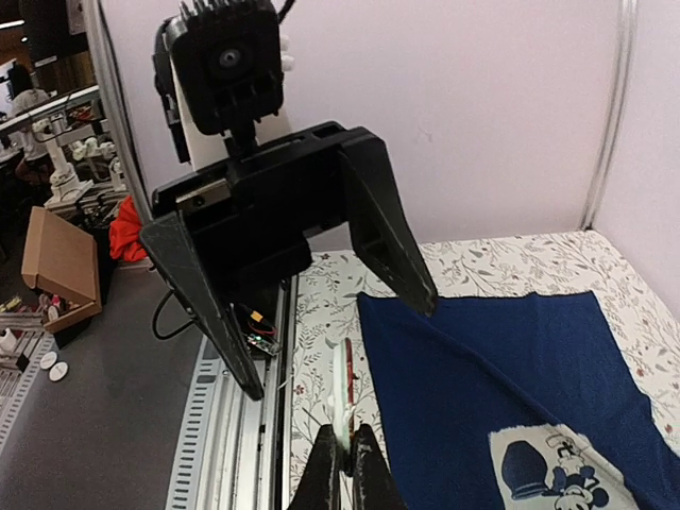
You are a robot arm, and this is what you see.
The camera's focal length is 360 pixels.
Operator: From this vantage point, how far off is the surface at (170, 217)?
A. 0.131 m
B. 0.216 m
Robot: A
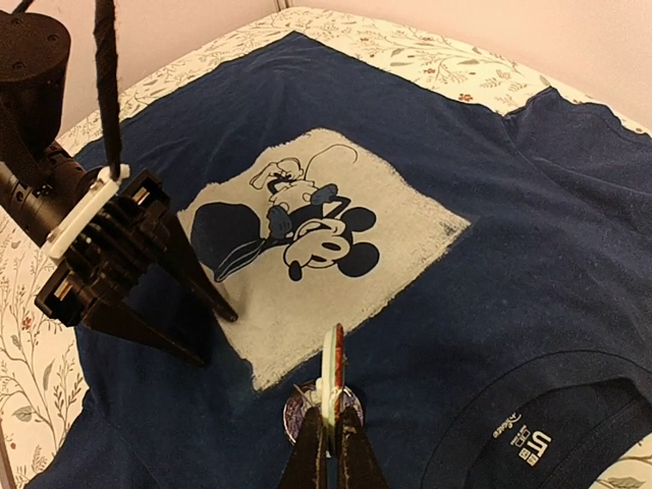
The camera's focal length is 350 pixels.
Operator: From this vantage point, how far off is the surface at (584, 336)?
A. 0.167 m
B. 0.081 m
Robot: A
